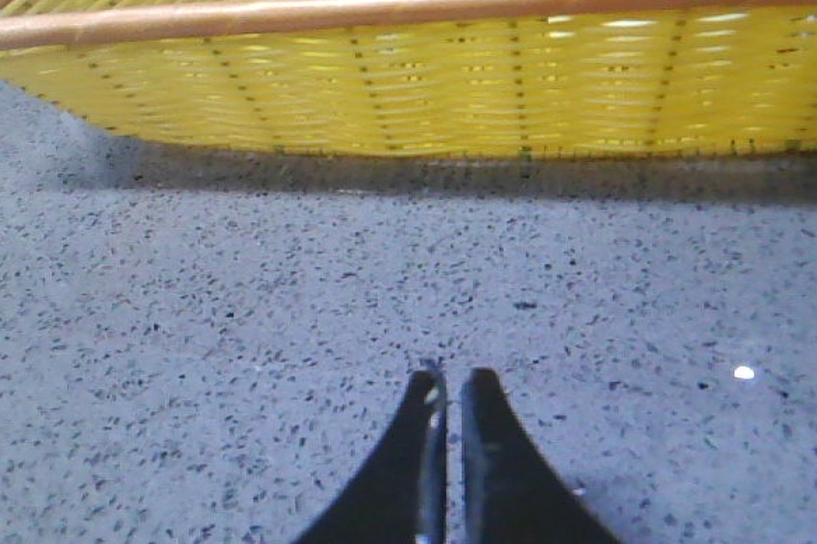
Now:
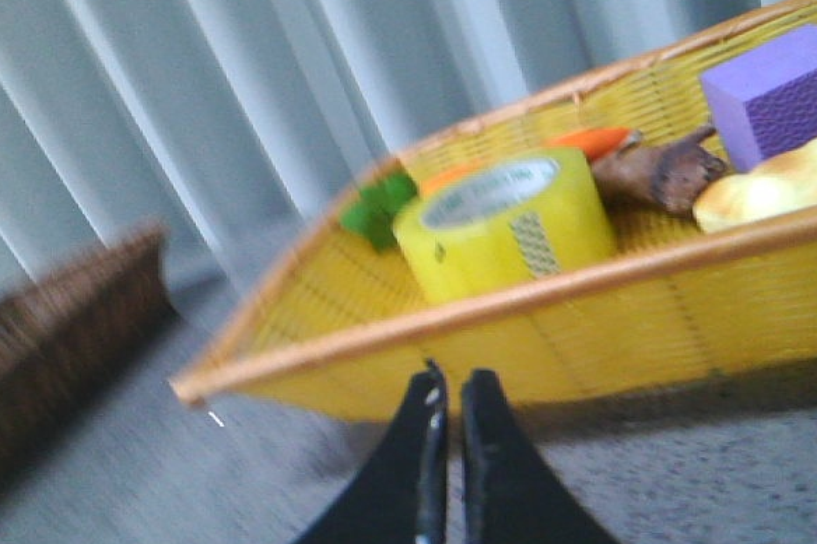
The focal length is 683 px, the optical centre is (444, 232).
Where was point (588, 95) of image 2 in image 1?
out of view
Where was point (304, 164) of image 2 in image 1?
out of view
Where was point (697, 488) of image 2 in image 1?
[476, 250]
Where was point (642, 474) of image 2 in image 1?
[427, 232]
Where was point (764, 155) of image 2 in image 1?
out of view
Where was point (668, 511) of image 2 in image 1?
[443, 265]
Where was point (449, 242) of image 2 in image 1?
out of view
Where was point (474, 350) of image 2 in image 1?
[279, 67]
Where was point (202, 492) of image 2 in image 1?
out of view
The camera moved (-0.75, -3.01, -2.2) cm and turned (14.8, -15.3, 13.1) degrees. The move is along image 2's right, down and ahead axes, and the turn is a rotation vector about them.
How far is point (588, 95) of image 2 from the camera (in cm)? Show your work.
Match in image 1: out of view, so can't triangulate
Depth by eye ≈ 45.6 cm
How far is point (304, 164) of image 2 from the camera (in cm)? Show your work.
Match in image 1: out of view, so can't triangulate
Depth by eye ≈ 75.2 cm
